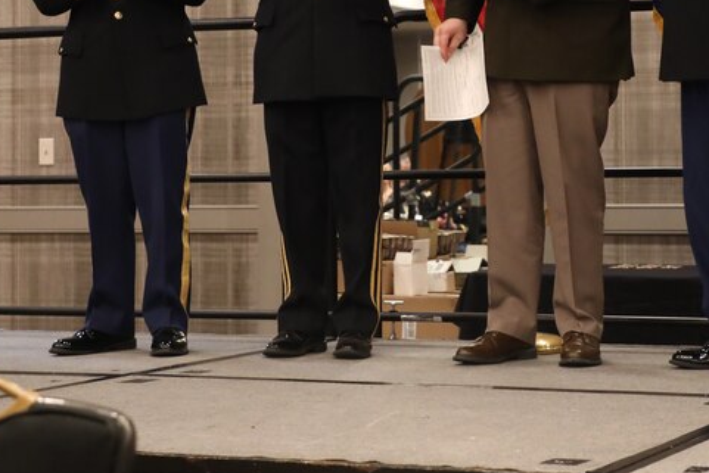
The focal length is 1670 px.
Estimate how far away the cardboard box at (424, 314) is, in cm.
696.9
